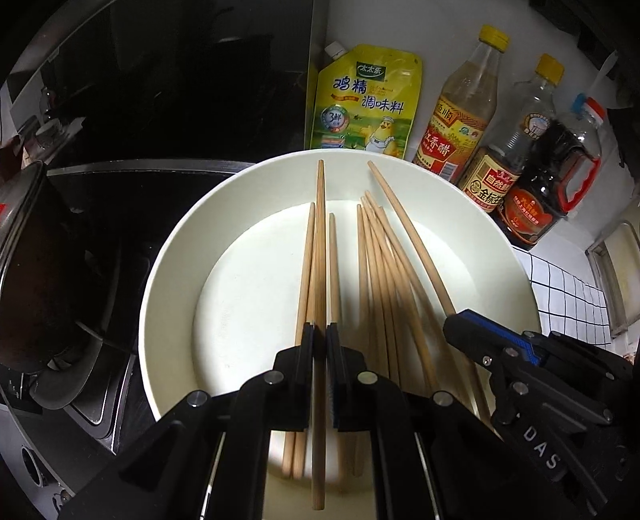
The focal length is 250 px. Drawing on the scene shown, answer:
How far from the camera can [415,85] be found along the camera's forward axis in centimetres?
21.6

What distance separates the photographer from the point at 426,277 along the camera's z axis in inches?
8.14

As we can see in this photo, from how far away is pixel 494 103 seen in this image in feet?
0.544

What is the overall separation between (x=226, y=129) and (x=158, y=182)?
0.132 meters

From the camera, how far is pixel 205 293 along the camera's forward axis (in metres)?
0.184

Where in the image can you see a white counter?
(451, 48)

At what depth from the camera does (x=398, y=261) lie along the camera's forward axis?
206 mm

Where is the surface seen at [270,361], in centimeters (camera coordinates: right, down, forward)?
(-3.5, 6.7, 16.5)

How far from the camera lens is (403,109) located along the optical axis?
0.790 ft

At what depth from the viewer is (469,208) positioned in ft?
0.625

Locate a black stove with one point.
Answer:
(100, 208)

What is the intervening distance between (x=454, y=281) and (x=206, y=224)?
0.225m

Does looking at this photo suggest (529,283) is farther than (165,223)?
No

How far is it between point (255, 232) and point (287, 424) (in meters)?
0.177

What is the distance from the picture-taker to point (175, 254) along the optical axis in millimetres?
147

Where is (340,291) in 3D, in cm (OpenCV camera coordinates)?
(1.7, 1.8, 19.6)

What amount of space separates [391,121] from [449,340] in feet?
0.843

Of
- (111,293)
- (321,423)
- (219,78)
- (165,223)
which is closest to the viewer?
(321,423)

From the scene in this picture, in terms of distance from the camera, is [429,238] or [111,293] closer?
[111,293]
